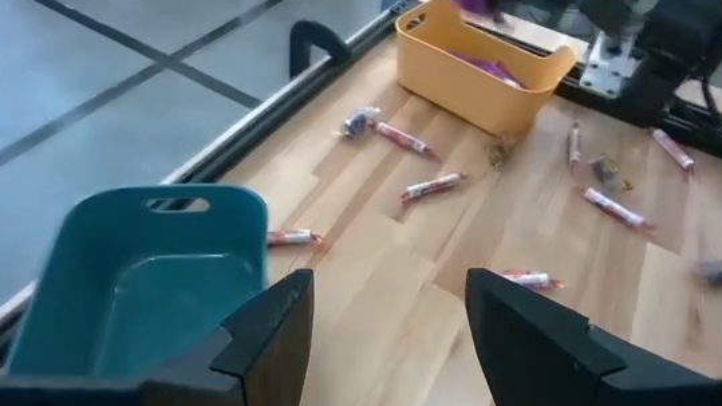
distance between the surface at (579, 101) and the surface at (330, 7): 2.293 m
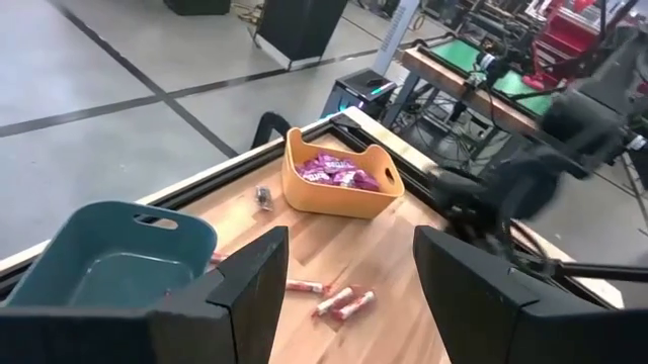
distance between the surface at (193, 125) and the surface at (144, 72): 0.627 m
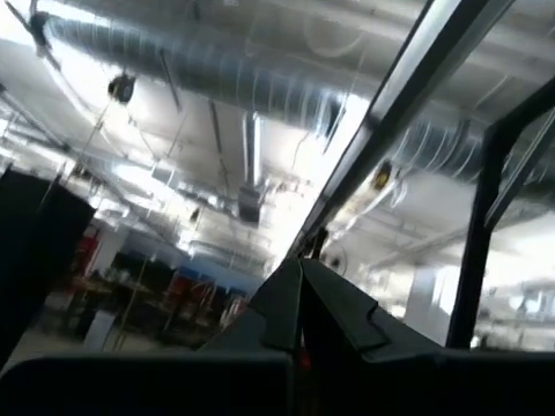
distance between the surface at (546, 54) and the surface at (260, 191): 2.904 m
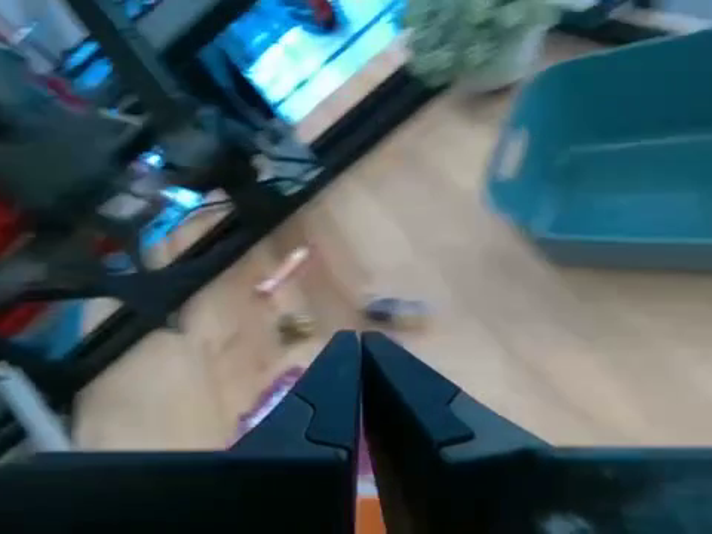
distance between the surface at (426, 160) and the surface at (623, 378): 0.290 m
